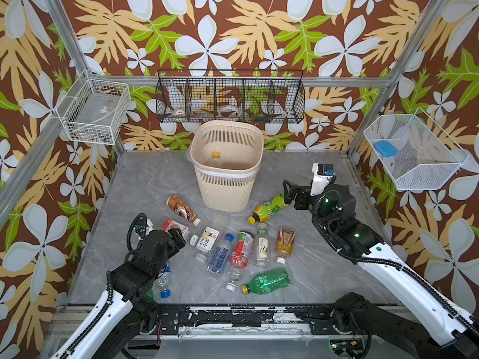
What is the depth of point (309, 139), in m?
1.20
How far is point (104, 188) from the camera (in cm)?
109.8
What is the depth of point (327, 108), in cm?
106.2
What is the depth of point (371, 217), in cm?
102.1
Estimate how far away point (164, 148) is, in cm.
125.6
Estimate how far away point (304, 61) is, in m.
0.90
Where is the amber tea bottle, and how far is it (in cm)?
(285, 237), 87.6 cm
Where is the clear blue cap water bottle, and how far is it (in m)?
(217, 262), 0.821 m
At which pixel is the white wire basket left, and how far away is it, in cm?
(94, 111), 86.3 cm
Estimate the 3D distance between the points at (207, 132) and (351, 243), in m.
0.63
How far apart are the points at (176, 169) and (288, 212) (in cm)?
55.3
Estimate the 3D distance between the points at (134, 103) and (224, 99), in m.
0.39
